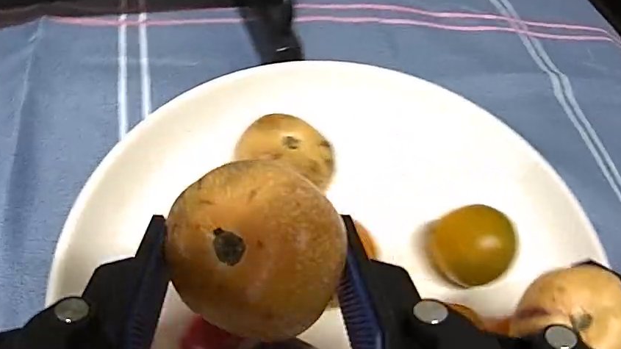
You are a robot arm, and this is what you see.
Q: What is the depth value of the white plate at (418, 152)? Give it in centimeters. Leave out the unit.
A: 22.4
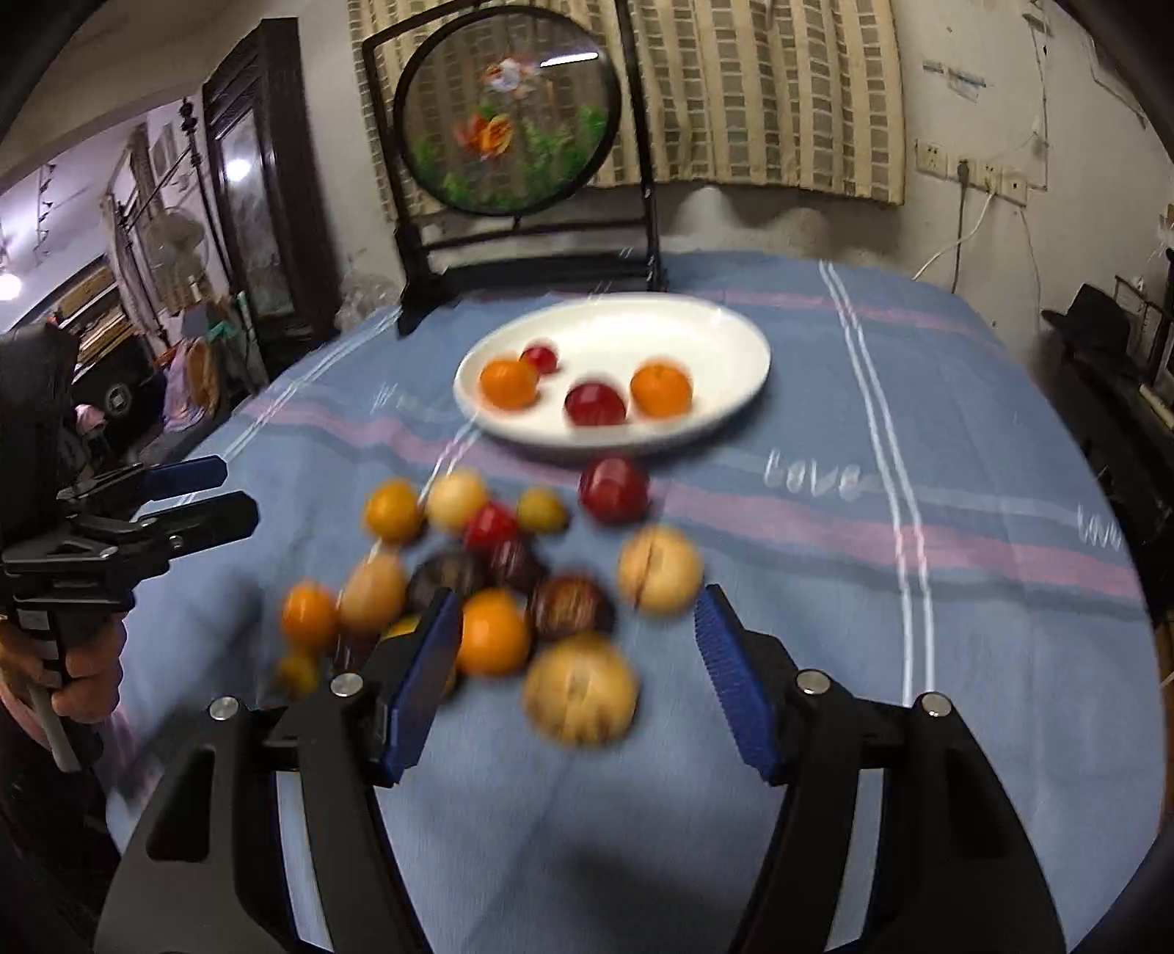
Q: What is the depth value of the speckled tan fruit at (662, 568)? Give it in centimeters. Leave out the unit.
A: 19.9
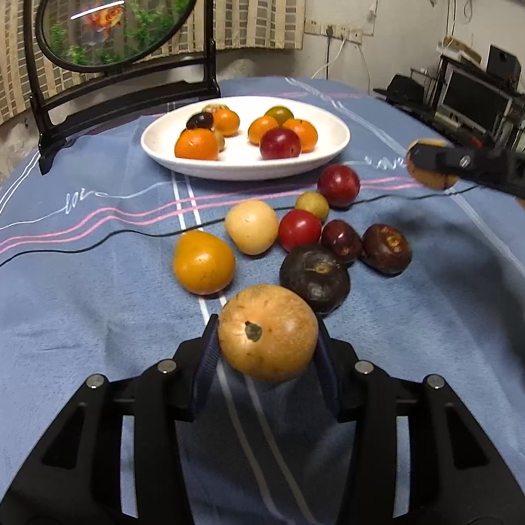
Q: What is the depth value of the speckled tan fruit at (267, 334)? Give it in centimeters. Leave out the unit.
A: 9.2
